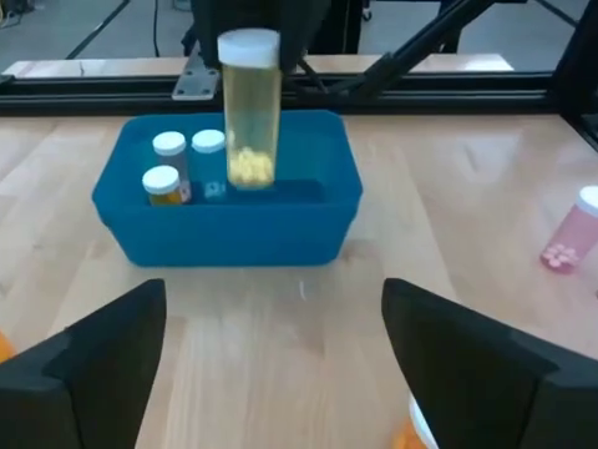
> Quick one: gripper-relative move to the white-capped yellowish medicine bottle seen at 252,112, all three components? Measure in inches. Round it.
0 in left; 2 in up; 3 in forward.
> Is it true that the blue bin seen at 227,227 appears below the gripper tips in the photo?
No.
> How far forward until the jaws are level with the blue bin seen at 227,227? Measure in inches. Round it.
6 in.
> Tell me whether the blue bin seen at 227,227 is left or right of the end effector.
Left.
